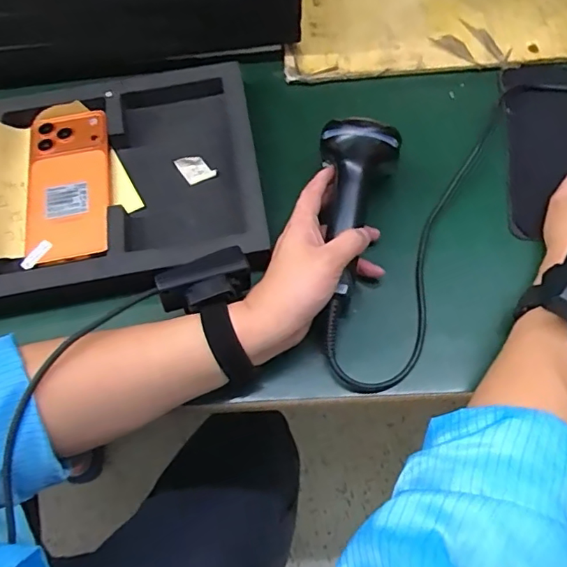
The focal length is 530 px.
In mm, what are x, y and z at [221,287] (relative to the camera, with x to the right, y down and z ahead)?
(-44, 3, 377)

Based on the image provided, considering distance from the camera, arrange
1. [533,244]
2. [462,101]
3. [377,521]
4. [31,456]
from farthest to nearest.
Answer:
[462,101], [533,244], [31,456], [377,521]

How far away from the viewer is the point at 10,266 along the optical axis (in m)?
0.455

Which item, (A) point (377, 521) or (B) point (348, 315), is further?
(B) point (348, 315)

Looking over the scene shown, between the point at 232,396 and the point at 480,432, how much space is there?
7.52 inches

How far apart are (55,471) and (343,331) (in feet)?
0.780

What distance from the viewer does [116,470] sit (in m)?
1.127

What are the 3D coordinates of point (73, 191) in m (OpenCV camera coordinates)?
(-0.194, -0.085, 0.485)

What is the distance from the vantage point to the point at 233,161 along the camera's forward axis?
489 mm

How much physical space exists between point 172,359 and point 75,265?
140 millimetres

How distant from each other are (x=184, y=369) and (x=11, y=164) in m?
0.288

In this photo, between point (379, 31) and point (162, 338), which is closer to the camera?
point (162, 338)

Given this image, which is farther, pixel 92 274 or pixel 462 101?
pixel 462 101

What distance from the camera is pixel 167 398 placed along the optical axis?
1.227ft

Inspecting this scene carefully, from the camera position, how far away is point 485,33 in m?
0.547

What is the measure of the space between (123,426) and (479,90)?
1.482 ft

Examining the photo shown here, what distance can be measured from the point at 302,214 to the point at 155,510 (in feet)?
1.272

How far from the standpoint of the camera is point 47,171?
0.500m

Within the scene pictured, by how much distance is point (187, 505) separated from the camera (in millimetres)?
582

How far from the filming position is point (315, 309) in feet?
1.222

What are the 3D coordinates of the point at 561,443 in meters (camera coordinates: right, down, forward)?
(0.152, 0.088, 0.287)

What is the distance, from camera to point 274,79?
21.71 inches

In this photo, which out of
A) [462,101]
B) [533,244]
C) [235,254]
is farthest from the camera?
[462,101]
